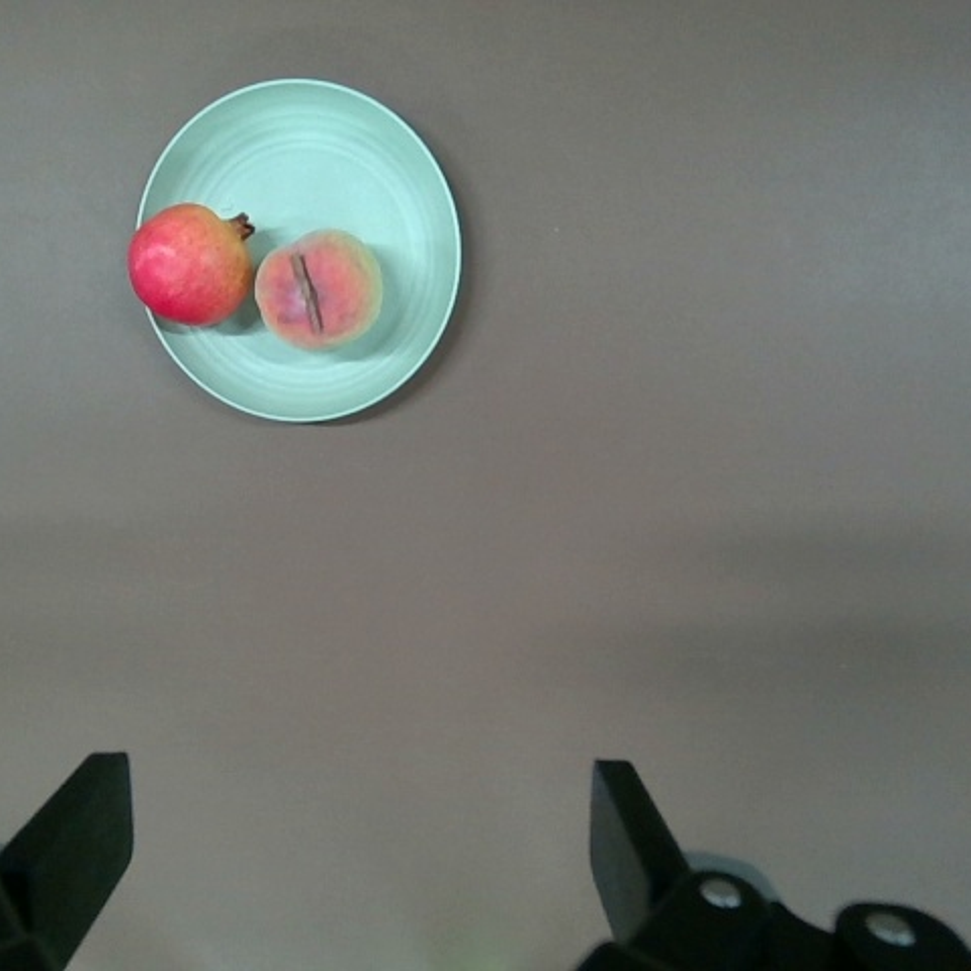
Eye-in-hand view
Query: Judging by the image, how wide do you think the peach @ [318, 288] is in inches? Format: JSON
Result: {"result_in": 3.1}
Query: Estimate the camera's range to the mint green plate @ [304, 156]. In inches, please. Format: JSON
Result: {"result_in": 21.4}
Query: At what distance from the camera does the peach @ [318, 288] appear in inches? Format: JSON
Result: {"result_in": 19.1}
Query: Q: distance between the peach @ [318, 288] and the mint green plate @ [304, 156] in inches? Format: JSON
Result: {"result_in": 4.9}
